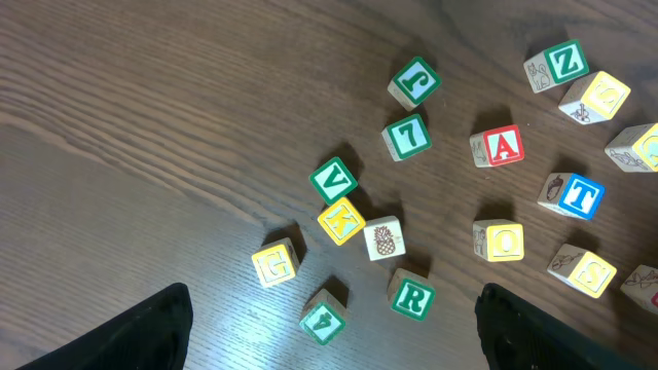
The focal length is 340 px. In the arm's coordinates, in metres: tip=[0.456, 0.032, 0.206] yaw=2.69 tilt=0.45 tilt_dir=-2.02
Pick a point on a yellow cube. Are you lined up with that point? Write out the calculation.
Yellow cube: pixel (341, 221)
Spot straight below the gripper: (330, 226)
Error right in the picture ≈ 0.009 m
Error up in the picture ≈ 0.004 m
Picture right, in the arm's axes = (cos(yaw), sin(yaw)) = (cos(2.69), sin(2.69)) = (-0.900, 0.436)
Picture up, in the arm's axes = (-sin(yaw), cos(yaw)) = (-0.436, -0.900)
Move = error right * picture right + error up * picture up = 0.009 * (-0.900, 0.436) + 0.004 * (-0.436, -0.900) = (-0.010, 0.000) m
Goal = tip + move = (0.456, 0.032) + (-0.010, 0.000) = (0.446, 0.032) m
Length of the move = sqrt((-0.010)^2 + 0.000^2) = 0.010 m
Lined up (within 0.02 m)? 0.010 < 0.02, so yes
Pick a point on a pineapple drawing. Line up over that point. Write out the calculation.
Pineapple drawing: pixel (385, 242)
Spot straight below the gripper: (330, 226)
Error right in the picture ≈ 0.045 m
Error up in the picture ≈ -0.013 m
Picture right, in the arm's axes = (cos(yaw), sin(yaw)) = (cos(2.69), sin(2.69)) = (-0.900, 0.436)
Picture up, in the arm's axes = (-sin(yaw), cos(yaw)) = (-0.436, -0.900)
Move = error right * picture right + error up * picture up = 0.045 * (-0.900, 0.436) + (-0.013) * (-0.436, -0.900) = (-0.035, 0.031) m
Goal = tip + move = (0.456, 0.032) + (-0.035, 0.031) = (0.421, 0.063) m
Length of the move = sqrt((-0.035)^2 + 0.031^2) = 0.047 m
Already lined up (within 0.02 m)? 0.047 >= 0.02, so no
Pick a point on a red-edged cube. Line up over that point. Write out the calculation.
Red-edged cube: pixel (497, 144)
Spot straight below the gripper: (330, 226)
Error right in the picture ≈ 0.136 m
Error up in the picture ≈ 0.068 m
Picture right, in the arm's axes = (cos(yaw), sin(yaw)) = (cos(2.69), sin(2.69)) = (-0.900, 0.436)
Picture up, in the arm's axes = (-sin(yaw), cos(yaw)) = (-0.436, -0.900)
Move = error right * picture right + error up * picture up = 0.136 * (-0.900, 0.436) + 0.068 * (-0.436, -0.900) = (-0.152, -0.002) m
Goal = tip + move = (0.456, 0.032) + (-0.152, -0.002) = (0.304, 0.030) m
Length of the move = sqrt((-0.152)^2 + (-0.002)^2) = 0.152 m
Already lined up (within 0.02 m)? 0.152 >= 0.02, so no
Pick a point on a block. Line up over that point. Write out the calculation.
Block: pixel (579, 267)
Spot straight below the gripper: (330, 226)
Error right in the picture ≈ 0.206 m
Error up in the picture ≈ -0.032 m
Picture right, in the arm's axes = (cos(yaw), sin(yaw)) = (cos(2.69), sin(2.69)) = (-0.900, 0.436)
Picture up, in the arm's axes = (-sin(yaw), cos(yaw)) = (-0.436, -0.900)
Move = error right * picture right + error up * picture up = 0.206 * (-0.900, 0.436) + (-0.032) * (-0.436, -0.900) = (-0.171, 0.119) m
Goal = tip + move = (0.456, 0.032) + (-0.171, 0.119) = (0.285, 0.151) m
Length of the move = sqrt((-0.171)^2 + 0.119^2) = 0.208 m
Already lined up (within 0.02 m)? 0.208 >= 0.02, so no
